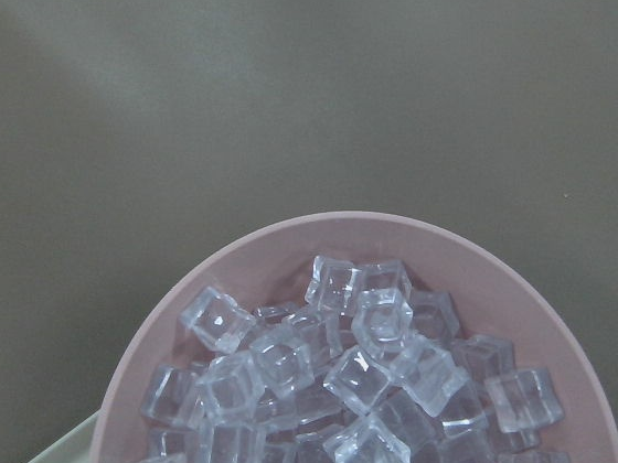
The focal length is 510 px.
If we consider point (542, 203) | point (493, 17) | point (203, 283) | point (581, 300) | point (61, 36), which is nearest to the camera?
point (203, 283)

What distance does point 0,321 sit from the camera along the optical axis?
0.30 meters

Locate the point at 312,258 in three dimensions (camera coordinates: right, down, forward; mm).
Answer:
(2, 13, 251)

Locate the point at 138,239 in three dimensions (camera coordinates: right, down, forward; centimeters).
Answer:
(-10.7, 0.5, 32.5)

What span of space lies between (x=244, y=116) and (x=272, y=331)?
0.18 meters

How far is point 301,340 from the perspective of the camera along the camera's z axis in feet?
0.79

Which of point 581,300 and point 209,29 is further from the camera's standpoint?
point 209,29

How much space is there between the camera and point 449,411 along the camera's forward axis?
0.761ft

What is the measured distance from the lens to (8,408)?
11.11 inches

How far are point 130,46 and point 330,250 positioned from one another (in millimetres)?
246

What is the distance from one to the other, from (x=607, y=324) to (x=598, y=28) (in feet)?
0.83

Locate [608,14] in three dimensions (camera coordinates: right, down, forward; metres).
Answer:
(0.254, -0.184, 0.426)

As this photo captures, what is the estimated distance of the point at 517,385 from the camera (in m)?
0.23

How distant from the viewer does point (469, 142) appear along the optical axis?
1.205 feet

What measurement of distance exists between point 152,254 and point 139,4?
20.8cm

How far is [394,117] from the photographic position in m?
0.37

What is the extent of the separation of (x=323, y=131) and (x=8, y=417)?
258 mm

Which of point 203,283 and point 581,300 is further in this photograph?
point 581,300

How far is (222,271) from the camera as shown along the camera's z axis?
225 millimetres

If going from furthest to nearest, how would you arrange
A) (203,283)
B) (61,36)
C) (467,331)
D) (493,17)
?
(493,17), (61,36), (467,331), (203,283)

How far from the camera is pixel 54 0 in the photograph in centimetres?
39.5

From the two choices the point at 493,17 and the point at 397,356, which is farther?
the point at 493,17

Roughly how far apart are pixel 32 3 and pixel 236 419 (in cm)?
35.5
